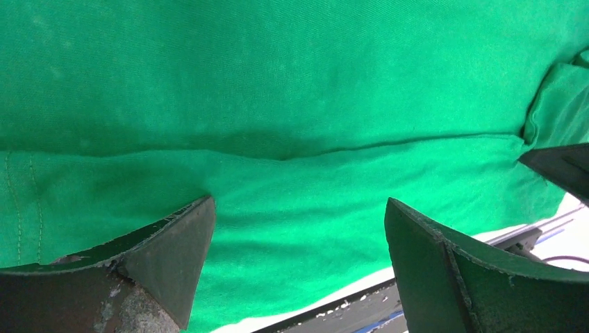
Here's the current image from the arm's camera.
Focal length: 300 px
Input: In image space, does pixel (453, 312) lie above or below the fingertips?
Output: In the photo, pixel (453, 312) is below the fingertips.
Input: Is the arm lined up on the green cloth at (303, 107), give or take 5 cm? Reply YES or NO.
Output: YES.
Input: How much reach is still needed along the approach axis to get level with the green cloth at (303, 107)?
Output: 4.2 cm in the pointing direction.
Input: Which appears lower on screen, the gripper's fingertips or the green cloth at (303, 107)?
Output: The gripper's fingertips are lower in the image.
